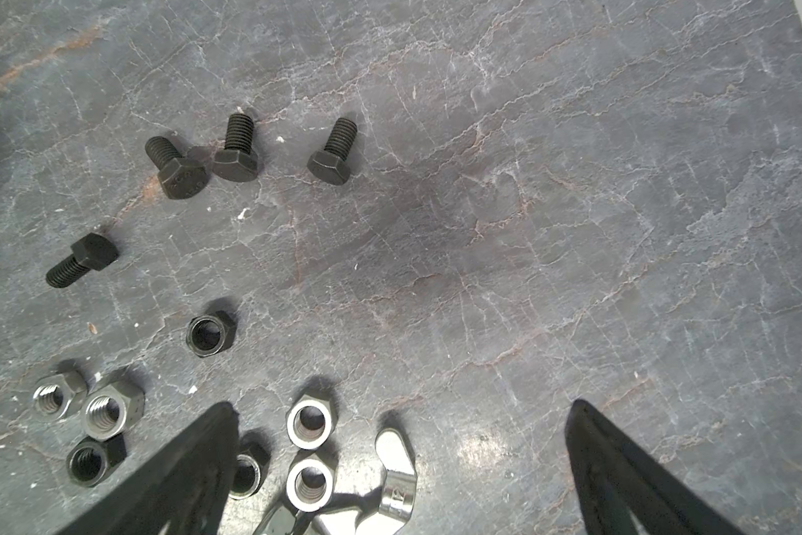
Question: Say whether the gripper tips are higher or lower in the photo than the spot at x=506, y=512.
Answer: The gripper tips are higher in the photo.

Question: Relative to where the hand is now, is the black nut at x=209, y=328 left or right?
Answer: Should be left.

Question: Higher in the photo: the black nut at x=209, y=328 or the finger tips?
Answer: In the photo, the black nut at x=209, y=328 appears higher than the finger tips.

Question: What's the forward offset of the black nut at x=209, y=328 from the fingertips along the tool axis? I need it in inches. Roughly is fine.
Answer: Around 3 inches to go.

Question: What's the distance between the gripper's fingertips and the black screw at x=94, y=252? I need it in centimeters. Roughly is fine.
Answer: Around 19 centimeters, I'd say.

